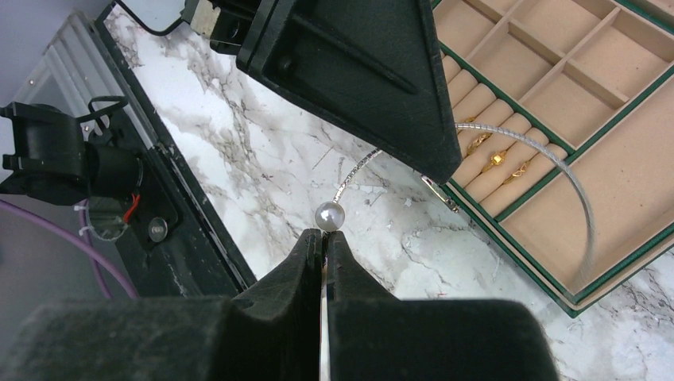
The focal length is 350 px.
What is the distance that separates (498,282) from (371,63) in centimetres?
23.6

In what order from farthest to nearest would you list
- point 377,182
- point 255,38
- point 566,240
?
point 377,182, point 566,240, point 255,38

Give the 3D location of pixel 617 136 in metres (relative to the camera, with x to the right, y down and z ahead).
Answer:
(0.183, -0.037, 0.223)

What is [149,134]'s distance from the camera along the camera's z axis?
1.437 ft

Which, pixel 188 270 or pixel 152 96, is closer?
pixel 188 270

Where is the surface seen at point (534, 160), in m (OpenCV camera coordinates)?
(0.131, -0.021, 0.229)

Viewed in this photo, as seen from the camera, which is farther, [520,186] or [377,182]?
[377,182]

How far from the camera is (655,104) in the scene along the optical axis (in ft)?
0.708

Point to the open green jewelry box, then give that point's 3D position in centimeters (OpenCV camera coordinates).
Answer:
(636, 175), at (19.2, -1.1, 21.9)

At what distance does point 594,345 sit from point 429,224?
0.489ft

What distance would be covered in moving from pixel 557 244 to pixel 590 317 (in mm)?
75

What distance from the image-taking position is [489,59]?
255 mm

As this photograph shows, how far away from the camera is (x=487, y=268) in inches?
11.19

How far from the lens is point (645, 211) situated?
8.50 inches

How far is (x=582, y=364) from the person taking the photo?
0.838 feet

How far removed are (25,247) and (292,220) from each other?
1.499 ft

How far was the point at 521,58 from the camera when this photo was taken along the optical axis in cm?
24.7

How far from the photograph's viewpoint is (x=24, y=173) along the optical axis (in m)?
0.301

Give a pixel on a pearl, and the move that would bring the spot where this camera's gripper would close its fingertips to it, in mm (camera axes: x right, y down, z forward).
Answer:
(329, 215), offset (1, -9, -5)
